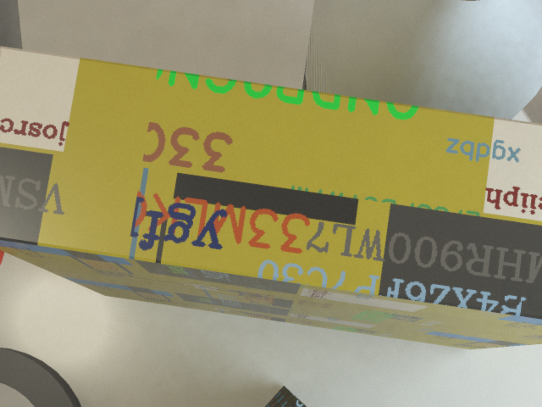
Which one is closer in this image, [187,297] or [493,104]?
[493,104]

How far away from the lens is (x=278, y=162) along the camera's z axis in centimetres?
32.9

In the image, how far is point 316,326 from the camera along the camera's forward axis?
23.50 inches

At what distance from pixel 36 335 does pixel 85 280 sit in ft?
0.468

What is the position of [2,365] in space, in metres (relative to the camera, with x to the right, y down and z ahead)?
(-0.140, 0.084, 0.582)

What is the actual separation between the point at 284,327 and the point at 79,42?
19.8cm

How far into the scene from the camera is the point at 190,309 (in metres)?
0.610

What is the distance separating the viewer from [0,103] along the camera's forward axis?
1.086 ft

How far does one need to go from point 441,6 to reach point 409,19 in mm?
14

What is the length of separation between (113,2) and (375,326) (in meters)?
0.255

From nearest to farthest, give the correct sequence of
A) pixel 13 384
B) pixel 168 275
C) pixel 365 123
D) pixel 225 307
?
pixel 365 123 → pixel 168 275 → pixel 225 307 → pixel 13 384

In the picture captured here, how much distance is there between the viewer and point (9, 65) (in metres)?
0.333

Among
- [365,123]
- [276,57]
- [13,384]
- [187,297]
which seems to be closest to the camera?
[365,123]

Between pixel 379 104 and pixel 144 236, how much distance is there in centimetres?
8.0

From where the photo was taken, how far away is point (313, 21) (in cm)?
39.3

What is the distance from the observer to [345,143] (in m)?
0.330

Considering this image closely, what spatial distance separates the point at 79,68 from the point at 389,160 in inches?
3.81

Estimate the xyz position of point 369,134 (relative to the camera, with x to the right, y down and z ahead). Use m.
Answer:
(0.029, -0.020, 0.330)

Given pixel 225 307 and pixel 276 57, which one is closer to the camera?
pixel 225 307

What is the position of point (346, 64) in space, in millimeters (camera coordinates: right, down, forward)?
(26, -47, 381)

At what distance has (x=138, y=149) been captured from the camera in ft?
1.080

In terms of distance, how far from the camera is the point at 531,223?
1.072 ft

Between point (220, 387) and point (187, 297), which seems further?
point (220, 387)
